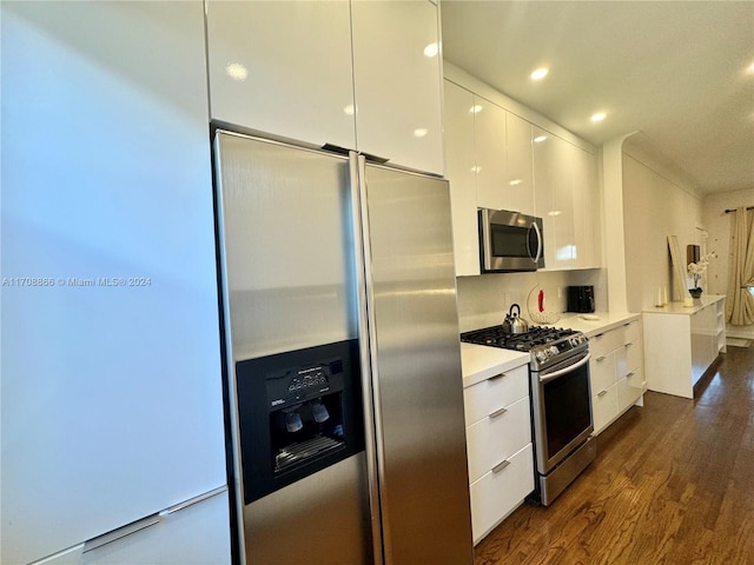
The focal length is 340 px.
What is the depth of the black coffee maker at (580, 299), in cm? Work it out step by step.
Opposite edges: (566, 299), (594, 299)
True span ≈ 30.2 cm
Span in pixels = 594 - 566 = 28 px
Distance from the camera = focal length * true span / span in pixels = 340 * 30.2 / 28 = 366.7 cm
